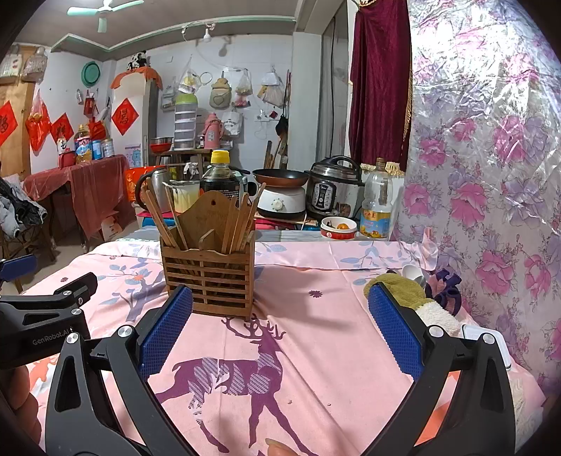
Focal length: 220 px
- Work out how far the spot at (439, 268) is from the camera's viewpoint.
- The distance between the camera and the spot at (439, 268) comes out to 48.6 cm.
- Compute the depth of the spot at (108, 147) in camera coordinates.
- The camera sees the spot at (108, 147) at a depth of 145.0 cm.
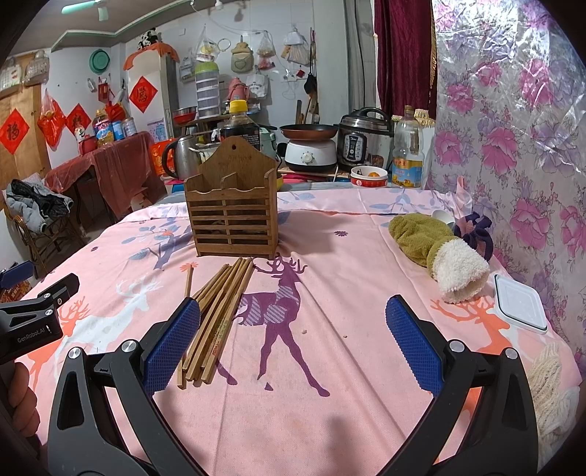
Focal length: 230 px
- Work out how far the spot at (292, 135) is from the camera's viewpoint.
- The distance between the camera and the spot at (292, 135) comes out to 85.2 cm.
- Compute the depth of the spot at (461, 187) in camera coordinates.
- The camera sees the spot at (461, 187) at a depth of 49.6 cm.
